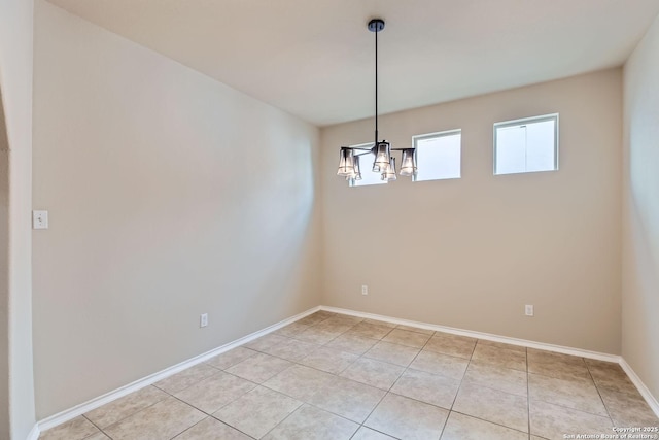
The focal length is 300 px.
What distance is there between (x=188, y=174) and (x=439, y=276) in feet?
9.70

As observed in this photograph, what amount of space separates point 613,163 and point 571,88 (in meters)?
0.82

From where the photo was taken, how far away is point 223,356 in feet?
9.72

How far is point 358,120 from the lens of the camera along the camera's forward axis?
423 cm

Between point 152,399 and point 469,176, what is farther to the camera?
point 469,176

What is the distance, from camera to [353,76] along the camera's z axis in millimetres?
2955

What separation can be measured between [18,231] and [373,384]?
2.52 m

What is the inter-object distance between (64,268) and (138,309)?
1.98 feet

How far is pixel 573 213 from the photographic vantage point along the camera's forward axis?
9.66 feet

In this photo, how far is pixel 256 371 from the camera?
104 inches

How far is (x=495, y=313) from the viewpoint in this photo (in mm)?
3309

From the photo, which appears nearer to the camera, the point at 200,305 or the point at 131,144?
the point at 131,144

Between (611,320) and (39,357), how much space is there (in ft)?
14.8

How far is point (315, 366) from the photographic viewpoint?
2746 millimetres

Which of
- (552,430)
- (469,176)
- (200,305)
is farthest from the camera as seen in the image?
(469,176)

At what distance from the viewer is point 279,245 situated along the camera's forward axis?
3807 mm

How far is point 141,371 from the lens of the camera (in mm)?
2391

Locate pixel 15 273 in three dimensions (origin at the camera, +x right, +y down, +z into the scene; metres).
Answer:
(-1.66, 0.28, 1.60)

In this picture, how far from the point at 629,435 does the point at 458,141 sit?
2.84 meters

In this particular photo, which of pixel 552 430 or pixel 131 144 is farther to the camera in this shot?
pixel 131 144

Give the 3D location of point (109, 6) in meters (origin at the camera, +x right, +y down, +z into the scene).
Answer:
(-1.43, -1.38, 1.96)

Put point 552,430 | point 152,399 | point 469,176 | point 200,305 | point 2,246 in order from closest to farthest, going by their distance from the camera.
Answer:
point 2,246, point 552,430, point 152,399, point 200,305, point 469,176

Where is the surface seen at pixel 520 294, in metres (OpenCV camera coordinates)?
(2.01, 0.78, 3.18)
